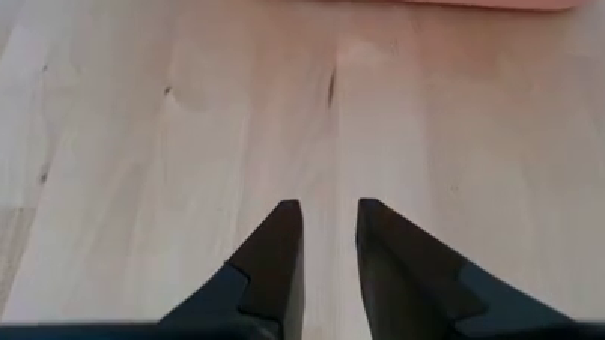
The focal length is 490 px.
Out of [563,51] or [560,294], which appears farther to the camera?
[563,51]

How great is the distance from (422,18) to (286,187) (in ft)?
0.459

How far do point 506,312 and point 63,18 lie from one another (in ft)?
0.944

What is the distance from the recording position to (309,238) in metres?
0.226

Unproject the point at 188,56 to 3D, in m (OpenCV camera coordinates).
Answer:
(-0.064, -0.064, 0.269)

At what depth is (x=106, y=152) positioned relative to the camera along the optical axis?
0.237 m

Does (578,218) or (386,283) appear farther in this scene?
(578,218)

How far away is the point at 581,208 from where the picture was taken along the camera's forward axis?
245mm

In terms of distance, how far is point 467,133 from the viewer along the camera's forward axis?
260 mm

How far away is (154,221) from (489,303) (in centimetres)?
18.4

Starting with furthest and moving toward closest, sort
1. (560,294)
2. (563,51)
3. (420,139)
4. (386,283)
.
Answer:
(563,51)
(420,139)
(560,294)
(386,283)

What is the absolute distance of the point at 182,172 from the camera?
0.775ft

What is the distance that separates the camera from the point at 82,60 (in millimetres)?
261

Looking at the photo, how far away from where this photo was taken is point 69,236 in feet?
0.713

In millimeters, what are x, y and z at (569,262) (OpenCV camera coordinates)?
(122, 42, 232)

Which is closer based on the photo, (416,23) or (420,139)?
(420,139)

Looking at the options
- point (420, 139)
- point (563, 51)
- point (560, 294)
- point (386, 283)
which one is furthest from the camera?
point (563, 51)

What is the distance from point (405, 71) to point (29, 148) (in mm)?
202

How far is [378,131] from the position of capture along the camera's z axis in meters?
0.256

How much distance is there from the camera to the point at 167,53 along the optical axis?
0.268 m

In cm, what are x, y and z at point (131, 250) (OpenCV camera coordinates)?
(-7.6, 3.6, 21.7)

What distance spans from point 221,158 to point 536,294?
156 millimetres
